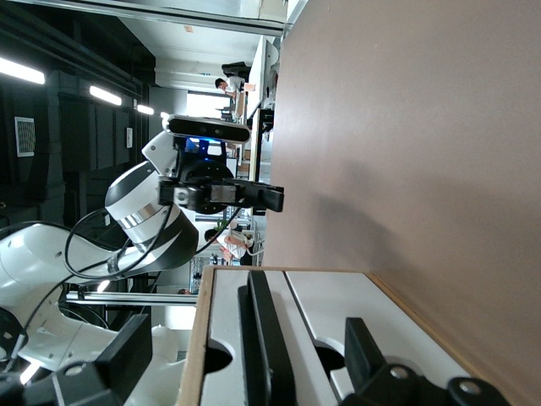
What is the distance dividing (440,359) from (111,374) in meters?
0.23

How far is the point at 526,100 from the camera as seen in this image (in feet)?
0.69

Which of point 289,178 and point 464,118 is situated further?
point 289,178

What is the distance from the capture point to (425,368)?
229mm

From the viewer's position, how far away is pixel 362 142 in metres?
0.47

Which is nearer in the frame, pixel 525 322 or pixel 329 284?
pixel 525 322

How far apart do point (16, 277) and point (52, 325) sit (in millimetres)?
170

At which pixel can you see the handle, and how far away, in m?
(261, 338), 0.188 m

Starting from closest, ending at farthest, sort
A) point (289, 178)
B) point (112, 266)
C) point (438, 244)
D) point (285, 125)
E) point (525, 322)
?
point (525, 322), point (438, 244), point (112, 266), point (289, 178), point (285, 125)

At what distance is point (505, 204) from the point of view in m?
0.22

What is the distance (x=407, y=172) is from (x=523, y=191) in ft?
0.47

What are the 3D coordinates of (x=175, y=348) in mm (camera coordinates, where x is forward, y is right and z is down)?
(806, -241, 356)

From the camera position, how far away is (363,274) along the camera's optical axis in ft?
1.35

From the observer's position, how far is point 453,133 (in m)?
0.28

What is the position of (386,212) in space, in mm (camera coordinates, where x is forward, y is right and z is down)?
(385, 134, 10)

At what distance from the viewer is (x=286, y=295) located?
0.33 m

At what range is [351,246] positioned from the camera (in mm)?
490

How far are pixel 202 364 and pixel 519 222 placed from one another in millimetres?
227
